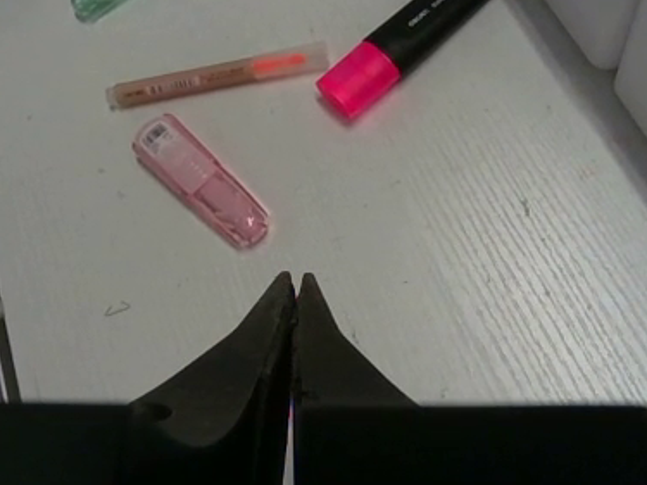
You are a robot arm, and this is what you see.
What's the depth to pixel <57, 226>?
Answer: Roughly 13.5 inches
What's the depth to pixel <428, 340>?
Answer: Roughly 11.4 inches
What's the depth to pixel <240, 144>?
Answer: Roughly 13.3 inches
What's the depth to pixel <166, 292>?
Answer: Roughly 12.6 inches
